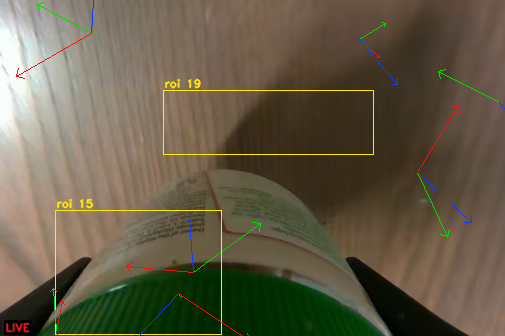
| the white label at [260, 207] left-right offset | 13 millimeters right |
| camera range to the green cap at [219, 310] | 52 millimeters |
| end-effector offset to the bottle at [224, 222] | 4 millimeters right / 28 millimeters up / 11 millimeters back |
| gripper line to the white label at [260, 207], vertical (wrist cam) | 24 millimeters up |
